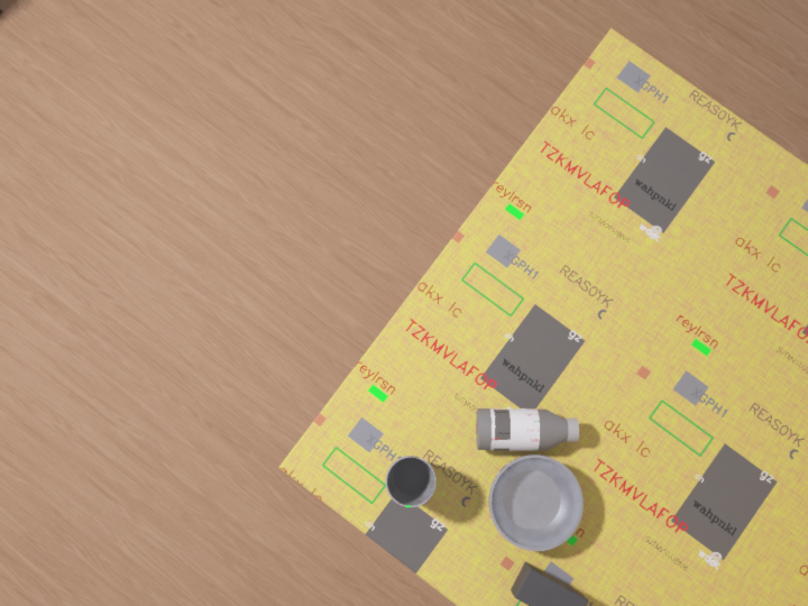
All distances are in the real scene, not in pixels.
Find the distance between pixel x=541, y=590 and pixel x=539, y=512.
9.7cm.
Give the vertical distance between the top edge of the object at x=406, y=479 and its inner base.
8.1cm.
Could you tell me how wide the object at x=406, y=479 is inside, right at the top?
5.6cm.
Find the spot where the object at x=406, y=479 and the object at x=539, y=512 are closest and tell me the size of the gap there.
7.0cm.
